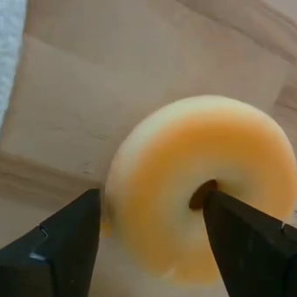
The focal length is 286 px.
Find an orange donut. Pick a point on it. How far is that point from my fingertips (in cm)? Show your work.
Where the fingertips would meet: at (158, 204), depth ≈ 10.9 cm
Orange donut: at (203, 188), depth ≈ 11.1 cm
Forward = object depth − fingertip depth = 11.1 − 10.9 = 0.2 cm
Right of the fingertips ≈ 1.7 cm
Down from the fingertips ≈ -0.6 cm
Distance = √(forward² + right² + down²) = √(0.2² + 1.7² + (-0.6)²) = 1.8 cm
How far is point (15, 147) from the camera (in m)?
0.108
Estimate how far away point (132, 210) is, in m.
0.107
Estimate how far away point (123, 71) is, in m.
0.111
